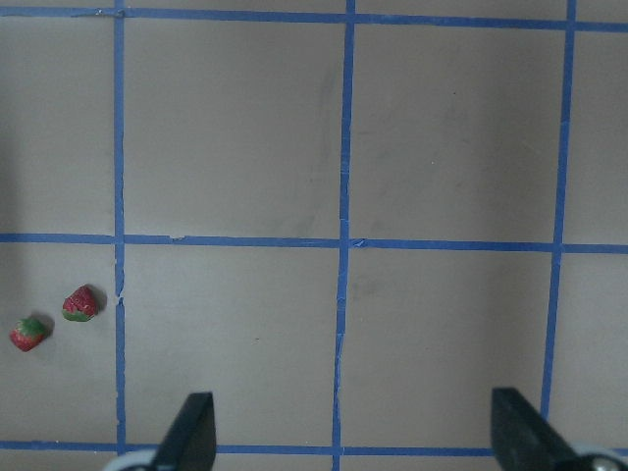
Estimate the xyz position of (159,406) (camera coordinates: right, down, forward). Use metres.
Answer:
(-0.174, 0.189, 0.508)

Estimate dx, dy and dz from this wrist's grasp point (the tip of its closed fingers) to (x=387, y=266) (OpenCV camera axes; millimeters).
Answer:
(67, -26, 342)

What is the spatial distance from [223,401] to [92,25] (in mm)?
428

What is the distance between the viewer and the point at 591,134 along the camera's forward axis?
495 mm

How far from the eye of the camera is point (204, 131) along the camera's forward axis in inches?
19.12

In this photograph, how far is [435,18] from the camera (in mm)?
481

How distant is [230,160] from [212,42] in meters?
0.12

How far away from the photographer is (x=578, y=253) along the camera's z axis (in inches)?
19.91

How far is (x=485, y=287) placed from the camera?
507mm

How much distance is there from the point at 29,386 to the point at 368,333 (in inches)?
14.94

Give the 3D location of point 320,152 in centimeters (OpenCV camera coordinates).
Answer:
(0.5, -9.1, 49.1)

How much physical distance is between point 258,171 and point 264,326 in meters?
0.17

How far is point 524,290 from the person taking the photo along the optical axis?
508mm

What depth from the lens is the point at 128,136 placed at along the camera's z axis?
1.589ft

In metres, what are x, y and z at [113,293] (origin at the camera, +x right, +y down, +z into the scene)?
(-0.220, 0.062, 0.496)

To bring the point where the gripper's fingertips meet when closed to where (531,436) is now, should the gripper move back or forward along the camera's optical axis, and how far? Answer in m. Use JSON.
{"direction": "back", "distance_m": 0.043}

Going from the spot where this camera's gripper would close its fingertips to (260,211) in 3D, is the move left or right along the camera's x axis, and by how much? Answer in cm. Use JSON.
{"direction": "left", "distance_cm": 7.2}

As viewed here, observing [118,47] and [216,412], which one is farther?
[216,412]

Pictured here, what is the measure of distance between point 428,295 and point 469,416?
14.8 cm

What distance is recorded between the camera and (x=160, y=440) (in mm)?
511

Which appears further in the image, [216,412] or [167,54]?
[216,412]

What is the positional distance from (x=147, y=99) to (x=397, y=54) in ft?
0.88

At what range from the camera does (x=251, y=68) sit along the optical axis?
482mm

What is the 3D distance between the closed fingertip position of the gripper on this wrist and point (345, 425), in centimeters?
38.8
